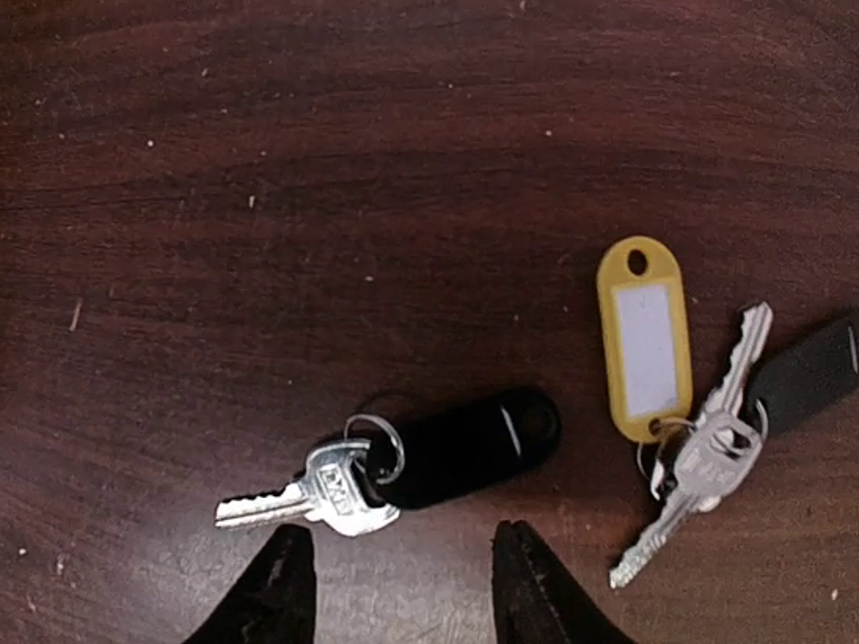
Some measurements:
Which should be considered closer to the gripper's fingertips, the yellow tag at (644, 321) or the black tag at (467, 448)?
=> the black tag
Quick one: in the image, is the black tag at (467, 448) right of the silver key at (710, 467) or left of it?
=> left
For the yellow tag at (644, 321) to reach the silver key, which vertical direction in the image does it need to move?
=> down
